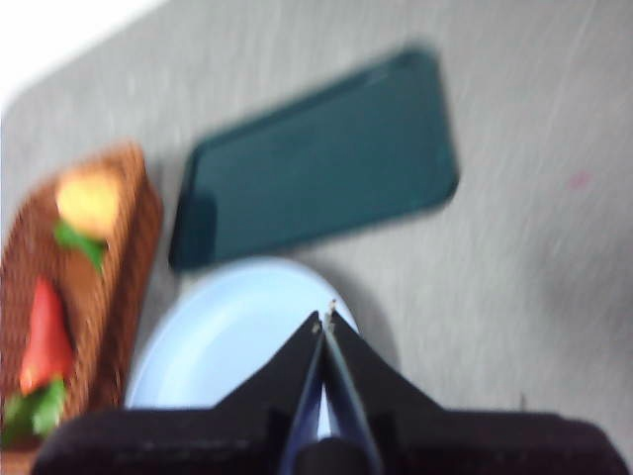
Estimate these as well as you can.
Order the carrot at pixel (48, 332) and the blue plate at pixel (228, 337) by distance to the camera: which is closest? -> blue plate
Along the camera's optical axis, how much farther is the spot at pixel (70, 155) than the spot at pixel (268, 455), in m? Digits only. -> 0.570
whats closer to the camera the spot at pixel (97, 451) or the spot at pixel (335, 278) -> spot at pixel (97, 451)
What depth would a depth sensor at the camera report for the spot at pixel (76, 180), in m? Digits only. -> 0.414
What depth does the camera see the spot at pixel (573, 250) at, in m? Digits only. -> 0.249
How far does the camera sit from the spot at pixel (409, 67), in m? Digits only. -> 0.361
